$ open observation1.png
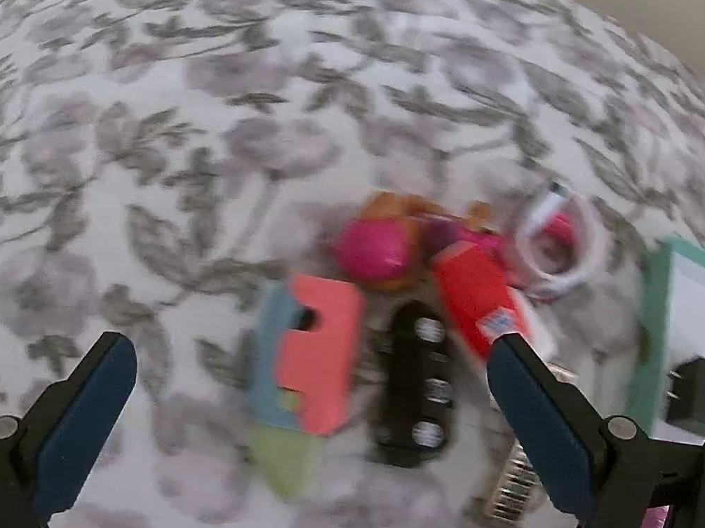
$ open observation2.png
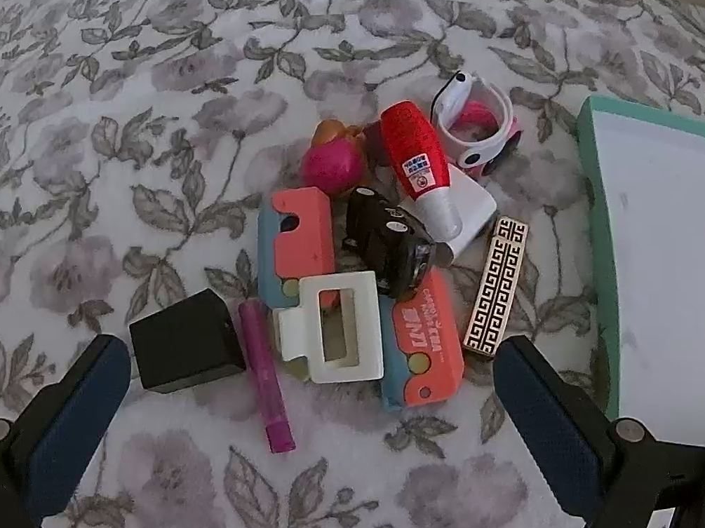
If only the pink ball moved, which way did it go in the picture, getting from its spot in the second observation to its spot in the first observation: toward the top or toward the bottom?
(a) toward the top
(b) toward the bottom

(b) toward the bottom

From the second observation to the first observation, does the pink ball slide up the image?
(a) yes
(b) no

(b) no

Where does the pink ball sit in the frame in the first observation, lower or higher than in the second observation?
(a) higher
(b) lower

(b) lower

